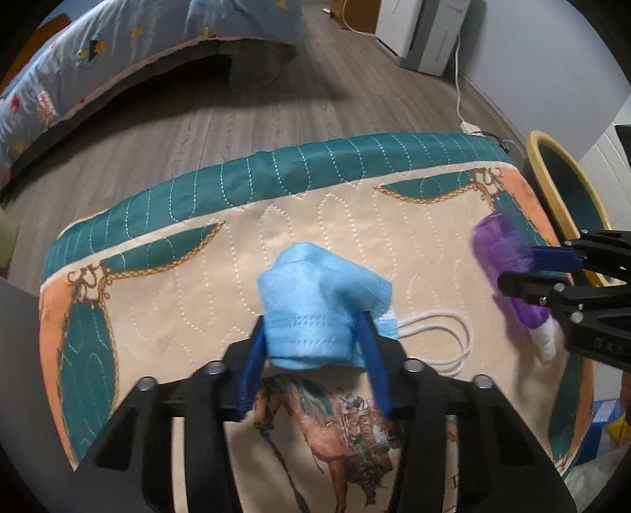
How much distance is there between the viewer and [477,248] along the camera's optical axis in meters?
0.150

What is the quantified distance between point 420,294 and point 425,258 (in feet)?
0.081

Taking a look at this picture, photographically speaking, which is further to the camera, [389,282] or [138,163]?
[138,163]

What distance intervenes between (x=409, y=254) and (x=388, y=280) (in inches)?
0.90

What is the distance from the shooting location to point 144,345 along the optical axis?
0.375 feet

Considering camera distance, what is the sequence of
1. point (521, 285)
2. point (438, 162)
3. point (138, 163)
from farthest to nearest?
point (138, 163), point (438, 162), point (521, 285)

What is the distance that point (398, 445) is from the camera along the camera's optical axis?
0.344 feet

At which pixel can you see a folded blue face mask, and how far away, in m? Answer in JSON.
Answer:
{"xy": [320, 300], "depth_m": 0.102}

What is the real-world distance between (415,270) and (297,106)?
1.957 feet

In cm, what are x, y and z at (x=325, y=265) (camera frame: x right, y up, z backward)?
(0.4, -0.2, -11.3)

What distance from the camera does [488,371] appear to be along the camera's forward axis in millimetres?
120

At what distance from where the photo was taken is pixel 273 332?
101 mm

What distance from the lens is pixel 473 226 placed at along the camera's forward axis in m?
0.153

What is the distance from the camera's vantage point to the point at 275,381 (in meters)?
0.117

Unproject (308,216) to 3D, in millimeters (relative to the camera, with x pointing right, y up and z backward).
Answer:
(-5, 27, -146)

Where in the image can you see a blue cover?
(118, 51)

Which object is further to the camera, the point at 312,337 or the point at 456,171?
the point at 456,171

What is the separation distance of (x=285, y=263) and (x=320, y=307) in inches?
1.08

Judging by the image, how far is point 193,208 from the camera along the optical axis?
137 millimetres
